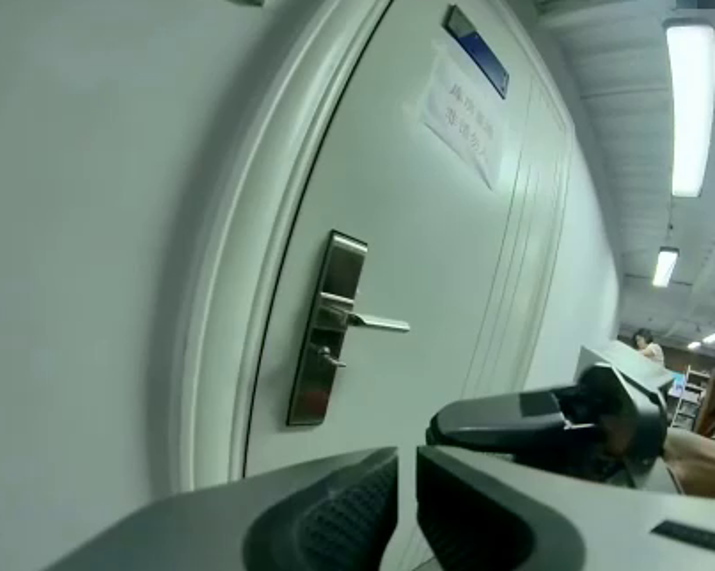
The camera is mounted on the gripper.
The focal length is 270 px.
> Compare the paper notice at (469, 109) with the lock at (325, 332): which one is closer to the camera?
lock
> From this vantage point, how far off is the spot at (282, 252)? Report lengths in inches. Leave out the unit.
16.1
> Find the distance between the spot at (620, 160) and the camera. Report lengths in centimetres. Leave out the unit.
139.4
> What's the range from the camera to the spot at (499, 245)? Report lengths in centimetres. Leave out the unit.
72.4
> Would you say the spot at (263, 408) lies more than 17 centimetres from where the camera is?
yes
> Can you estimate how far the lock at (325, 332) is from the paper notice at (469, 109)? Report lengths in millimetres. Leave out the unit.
639
